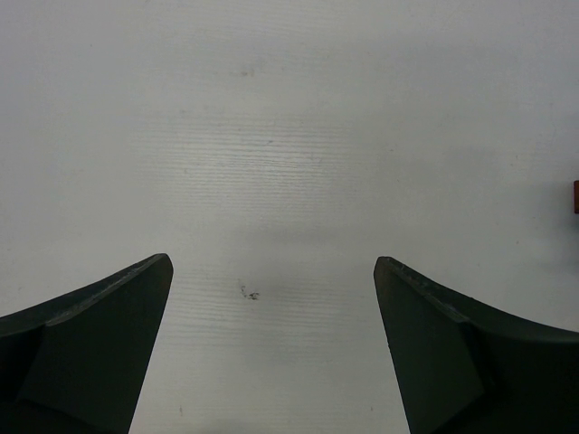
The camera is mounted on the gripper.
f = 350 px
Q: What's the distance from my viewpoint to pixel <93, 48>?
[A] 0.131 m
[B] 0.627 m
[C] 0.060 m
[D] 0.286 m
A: D
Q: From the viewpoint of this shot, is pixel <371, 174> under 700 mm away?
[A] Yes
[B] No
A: A
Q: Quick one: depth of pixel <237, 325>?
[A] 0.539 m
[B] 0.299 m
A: B
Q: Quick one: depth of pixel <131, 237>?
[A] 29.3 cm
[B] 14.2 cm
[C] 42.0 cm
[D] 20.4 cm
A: A
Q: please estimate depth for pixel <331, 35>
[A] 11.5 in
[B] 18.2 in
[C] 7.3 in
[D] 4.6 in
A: A
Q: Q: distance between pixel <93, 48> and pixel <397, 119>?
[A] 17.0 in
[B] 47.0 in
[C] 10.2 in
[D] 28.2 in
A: C
